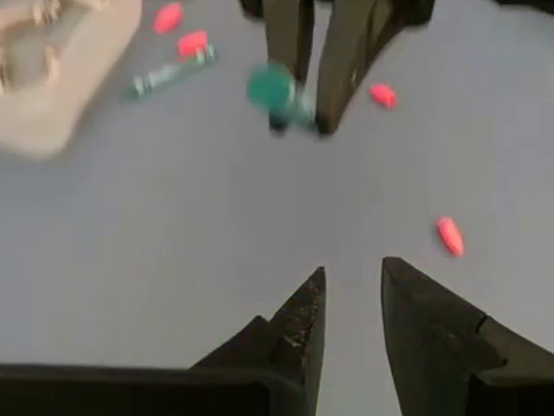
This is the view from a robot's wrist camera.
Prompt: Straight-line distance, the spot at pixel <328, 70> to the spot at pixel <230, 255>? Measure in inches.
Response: Roughly 7.1 inches.

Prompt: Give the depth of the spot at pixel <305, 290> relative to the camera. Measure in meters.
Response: The spot at pixel <305, 290> sits about 0.087 meters away.

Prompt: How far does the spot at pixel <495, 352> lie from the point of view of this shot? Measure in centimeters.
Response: Depth: 6.1 centimeters.

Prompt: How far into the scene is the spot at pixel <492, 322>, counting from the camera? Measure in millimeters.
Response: It's roughly 71 millimeters from the lens.

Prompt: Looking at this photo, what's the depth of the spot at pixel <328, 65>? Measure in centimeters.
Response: Approximately 12.6 centimeters.

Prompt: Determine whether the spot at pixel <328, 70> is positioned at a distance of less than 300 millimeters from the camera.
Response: yes

